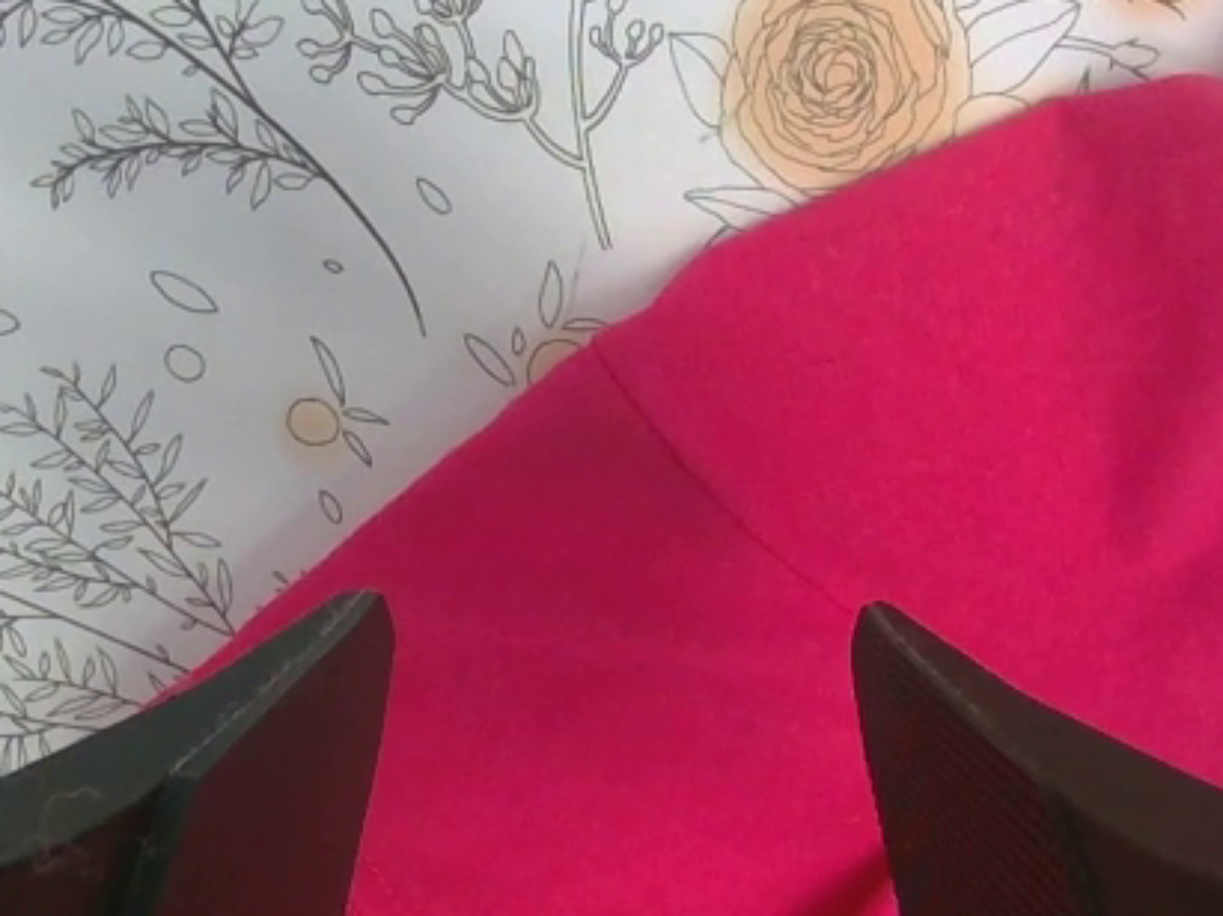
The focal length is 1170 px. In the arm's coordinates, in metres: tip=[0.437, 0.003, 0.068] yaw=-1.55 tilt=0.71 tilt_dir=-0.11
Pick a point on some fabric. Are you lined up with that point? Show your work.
Fabric: at (1185, 388)
Going straight down, the gripper lands at: (587, 552)
Offset right in the image ≈ 0.103 m
Offset up in the image ≈ 0.026 m
Image right, in the arm's axes = (cos(yaw), sin(yaw)) = (cos(-1.55), sin(-1.55)) = (0.021, -1.000)
Image up, in the arm's axes = (-sin(yaw), cos(yaw)) = (1.000, 0.021)
Move = offset right · image right + offset up · image up = 0.103 · (0.021, -1.000) + 0.026 · (1.000, 0.021) = (0.028, -0.102) m
Goal = tip + move = (0.437, 0.003) + (0.028, -0.102) = (0.465, -0.099) m
Distance to move = √(0.028² + (-0.102)²) = 0.106 m
Lined up (within 0.02 m)? 0.106 ≥ 0.02, so no
